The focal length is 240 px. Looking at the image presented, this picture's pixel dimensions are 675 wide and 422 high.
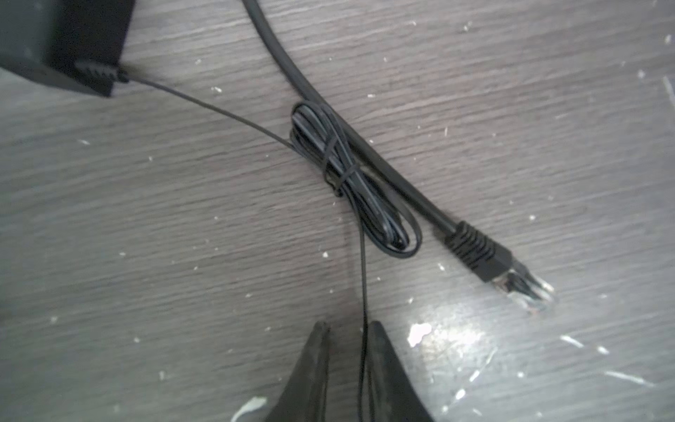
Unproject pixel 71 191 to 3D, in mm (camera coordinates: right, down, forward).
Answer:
(-119, -4, 102)

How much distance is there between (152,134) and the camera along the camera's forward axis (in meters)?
0.104

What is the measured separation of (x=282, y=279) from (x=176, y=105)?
0.086 m

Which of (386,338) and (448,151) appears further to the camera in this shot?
(448,151)

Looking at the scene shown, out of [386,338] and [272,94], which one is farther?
[272,94]

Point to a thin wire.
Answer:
(364, 278)

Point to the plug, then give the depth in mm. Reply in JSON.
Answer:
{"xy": [526, 289], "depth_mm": 98}

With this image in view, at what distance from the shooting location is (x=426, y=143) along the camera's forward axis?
10.5 cm

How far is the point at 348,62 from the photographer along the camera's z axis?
0.353 feet

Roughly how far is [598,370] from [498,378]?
4.3cm

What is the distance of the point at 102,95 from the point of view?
0.104 m

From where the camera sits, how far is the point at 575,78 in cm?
10.9

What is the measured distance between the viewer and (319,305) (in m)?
0.100

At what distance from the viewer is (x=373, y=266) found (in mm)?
101

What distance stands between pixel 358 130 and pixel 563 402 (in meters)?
0.138

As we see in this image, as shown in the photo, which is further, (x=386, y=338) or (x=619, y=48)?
(x=619, y=48)

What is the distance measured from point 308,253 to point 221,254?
38 mm

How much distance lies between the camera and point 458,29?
110mm

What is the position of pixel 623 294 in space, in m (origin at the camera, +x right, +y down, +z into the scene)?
(0.120, 0.038, 0.102)
